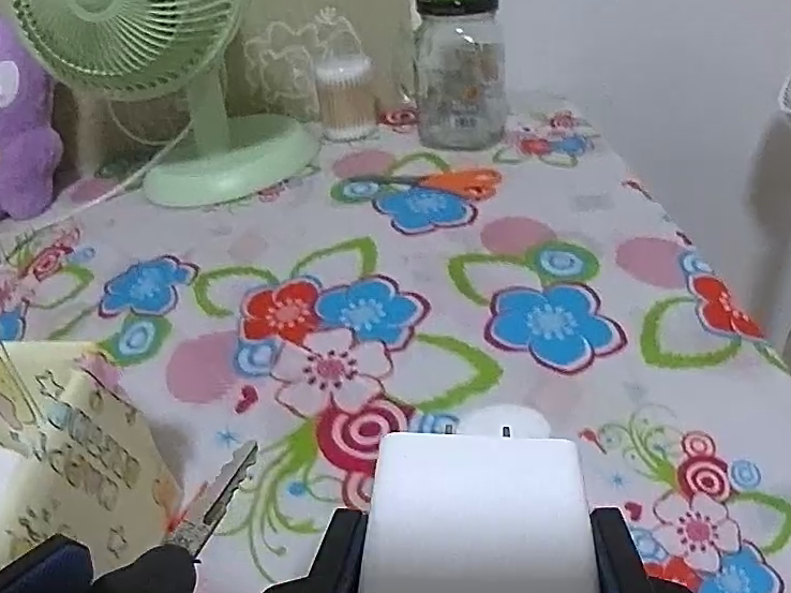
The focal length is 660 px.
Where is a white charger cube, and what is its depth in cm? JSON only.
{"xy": [477, 561], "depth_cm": 10.2}
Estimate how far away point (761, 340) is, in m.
0.371
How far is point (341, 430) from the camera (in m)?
0.325
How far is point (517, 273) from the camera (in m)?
0.424
